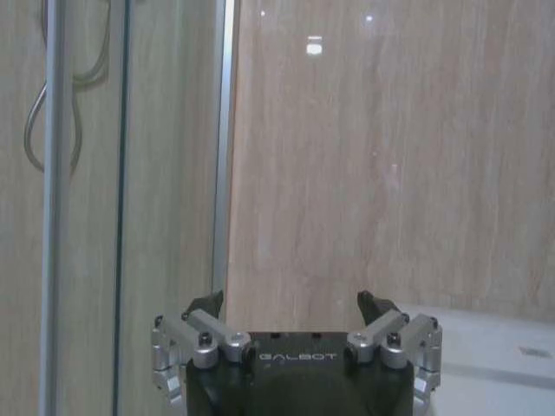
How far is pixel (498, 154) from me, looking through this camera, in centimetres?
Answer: 65.7 centimetres
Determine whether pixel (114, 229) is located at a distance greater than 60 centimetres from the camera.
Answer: no
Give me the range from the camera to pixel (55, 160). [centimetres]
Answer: 29.6 centimetres
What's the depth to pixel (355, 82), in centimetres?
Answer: 69.3 centimetres
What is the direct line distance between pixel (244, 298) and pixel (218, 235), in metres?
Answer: 0.141 metres
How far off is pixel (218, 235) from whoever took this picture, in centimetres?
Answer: 70.6 centimetres
